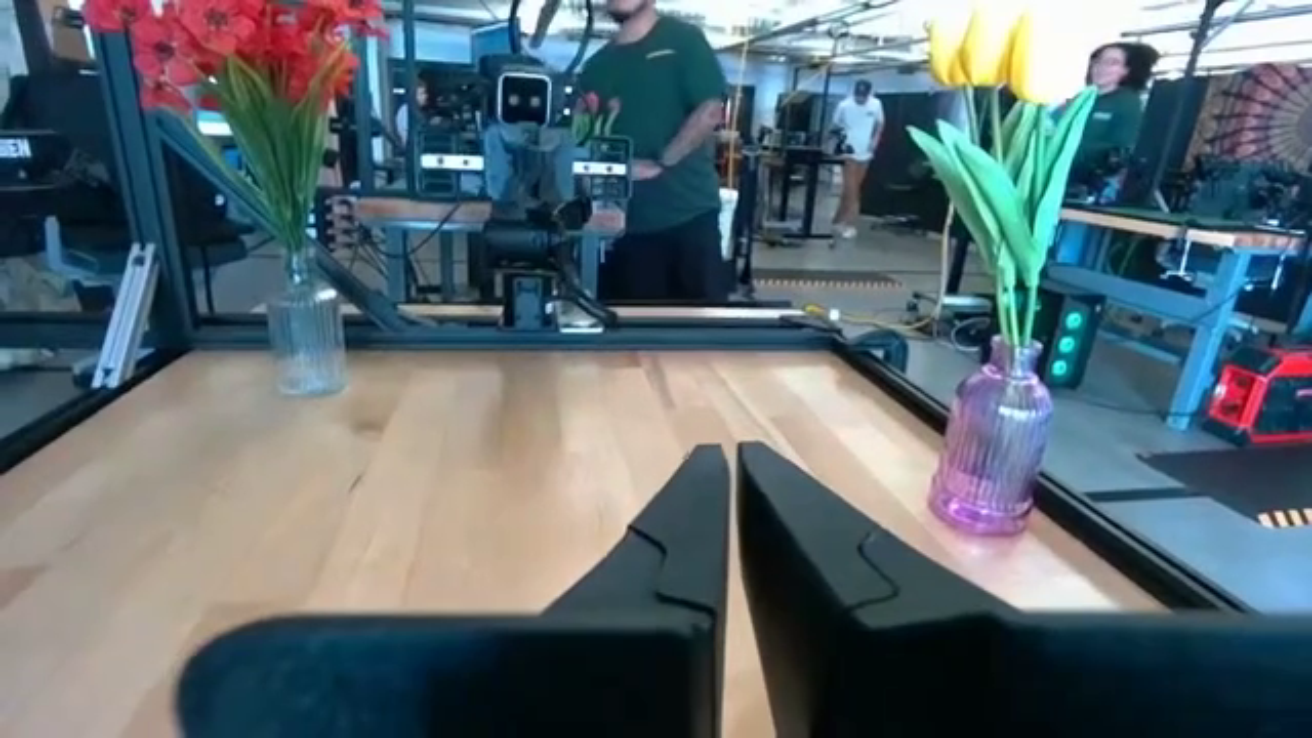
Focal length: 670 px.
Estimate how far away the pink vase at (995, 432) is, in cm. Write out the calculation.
True size ≈ 12.6 cm
Edges: (973, 531), (1015, 347)
Apparent size = √((1015 - 973)² + (531 - 347)²) = 189 px
Depth = focal length · true size / apparent size = 670 · 12.6 / 189 = 44.7 cm
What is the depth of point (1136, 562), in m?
0.410
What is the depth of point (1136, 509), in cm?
212.5
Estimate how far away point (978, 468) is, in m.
0.437
